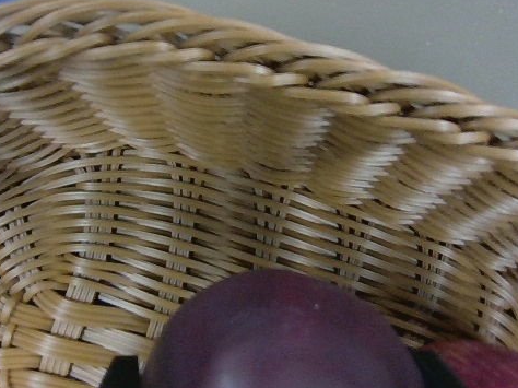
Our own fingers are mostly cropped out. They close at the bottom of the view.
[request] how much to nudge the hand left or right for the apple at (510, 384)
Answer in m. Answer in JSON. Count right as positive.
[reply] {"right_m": 0.070}
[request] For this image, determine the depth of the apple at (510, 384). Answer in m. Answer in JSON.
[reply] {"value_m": 0.150}
